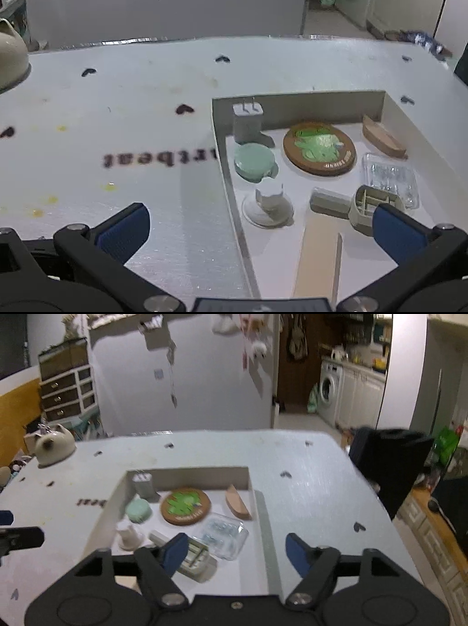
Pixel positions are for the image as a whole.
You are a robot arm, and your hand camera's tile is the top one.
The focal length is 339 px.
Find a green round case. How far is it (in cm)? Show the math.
Location: (254, 162)
Edge pixels: (234, 163), (276, 163)
Span in pixels = 276 - 234 = 42 px
Physical span ≈ 5.0 cm
Depth = focal length * physical span / span in pixels = 339 * 5.0 / 42 = 40.4 cm
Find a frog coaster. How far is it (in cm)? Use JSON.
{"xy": [318, 147], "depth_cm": 43.9}
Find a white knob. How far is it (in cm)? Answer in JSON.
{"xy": [269, 200], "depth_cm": 33.8}
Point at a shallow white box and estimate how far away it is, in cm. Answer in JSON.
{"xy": [298, 98], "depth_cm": 46.8}
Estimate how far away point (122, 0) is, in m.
1.13
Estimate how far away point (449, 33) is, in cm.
176.8
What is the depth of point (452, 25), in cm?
174.0
